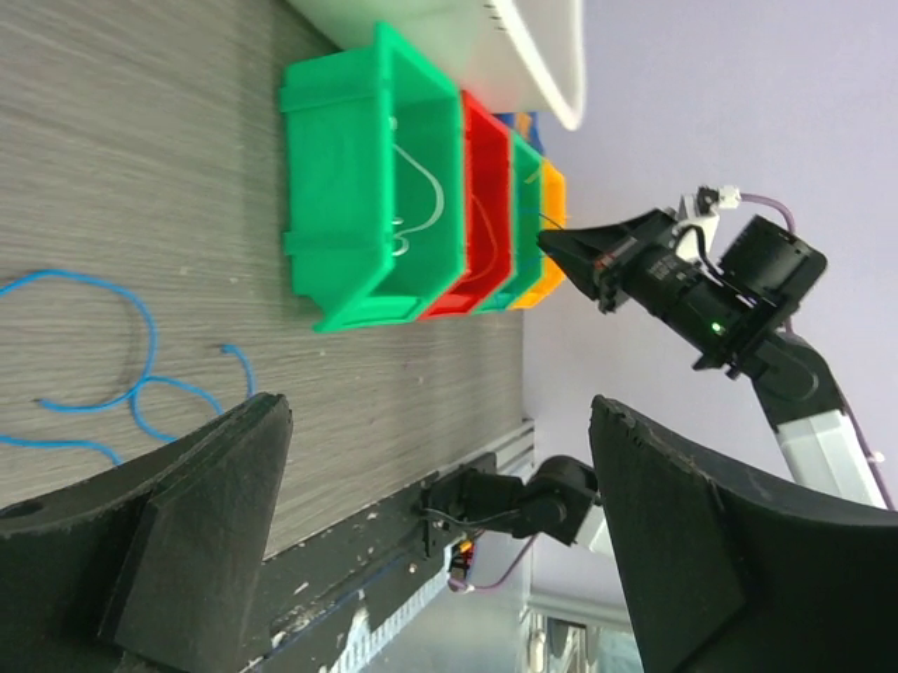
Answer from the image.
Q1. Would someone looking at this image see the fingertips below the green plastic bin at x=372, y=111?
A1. yes

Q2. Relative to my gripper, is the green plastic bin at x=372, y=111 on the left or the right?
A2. left

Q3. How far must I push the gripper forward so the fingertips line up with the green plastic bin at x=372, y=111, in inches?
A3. 8.6

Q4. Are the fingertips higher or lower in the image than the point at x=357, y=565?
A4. higher

